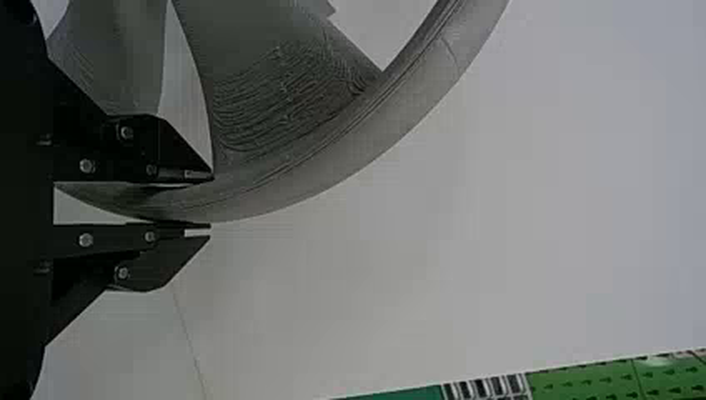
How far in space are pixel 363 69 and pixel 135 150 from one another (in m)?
0.08

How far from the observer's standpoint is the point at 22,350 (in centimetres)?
7.6

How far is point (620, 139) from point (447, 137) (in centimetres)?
10.0

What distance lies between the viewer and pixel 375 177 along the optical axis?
25.6 cm

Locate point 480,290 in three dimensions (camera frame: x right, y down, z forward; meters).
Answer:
(0.084, 0.059, 0.241)

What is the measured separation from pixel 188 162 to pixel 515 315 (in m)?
0.22

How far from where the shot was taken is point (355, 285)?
267 mm

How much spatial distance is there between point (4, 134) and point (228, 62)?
3.37 inches

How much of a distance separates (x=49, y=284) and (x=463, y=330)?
23.0cm

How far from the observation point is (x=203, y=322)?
31.2cm

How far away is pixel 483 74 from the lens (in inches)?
9.05

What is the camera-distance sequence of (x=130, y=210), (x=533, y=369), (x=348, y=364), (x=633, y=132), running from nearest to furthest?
(x=130, y=210), (x=633, y=132), (x=533, y=369), (x=348, y=364)

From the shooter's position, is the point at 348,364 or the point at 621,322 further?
the point at 348,364

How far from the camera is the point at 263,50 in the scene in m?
0.14

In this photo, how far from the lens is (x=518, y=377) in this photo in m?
0.92

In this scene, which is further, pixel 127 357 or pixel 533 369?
pixel 127 357

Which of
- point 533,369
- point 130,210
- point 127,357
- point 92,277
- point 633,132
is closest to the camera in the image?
point 92,277

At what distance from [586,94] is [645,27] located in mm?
45

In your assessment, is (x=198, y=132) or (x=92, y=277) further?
(x=198, y=132)

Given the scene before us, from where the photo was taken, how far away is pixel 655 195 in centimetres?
20.7

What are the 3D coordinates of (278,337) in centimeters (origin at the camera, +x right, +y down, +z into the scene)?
(-6.1, 10.9, 29.0)

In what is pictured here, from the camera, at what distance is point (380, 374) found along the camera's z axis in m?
0.27

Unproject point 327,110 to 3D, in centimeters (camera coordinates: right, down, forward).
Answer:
(-1.0, -3.4, 13.1)
